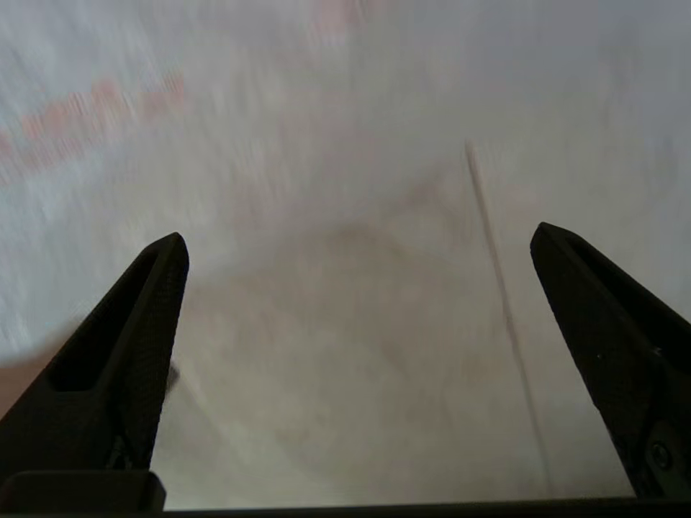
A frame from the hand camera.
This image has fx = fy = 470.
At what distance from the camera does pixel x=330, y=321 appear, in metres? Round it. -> 0.38 m
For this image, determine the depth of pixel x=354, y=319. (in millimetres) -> 373 mm
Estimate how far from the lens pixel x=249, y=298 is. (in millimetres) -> 372 mm
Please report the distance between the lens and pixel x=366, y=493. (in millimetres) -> 510 mm
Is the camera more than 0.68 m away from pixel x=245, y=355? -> no
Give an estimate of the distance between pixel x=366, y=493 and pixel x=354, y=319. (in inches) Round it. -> 10 in
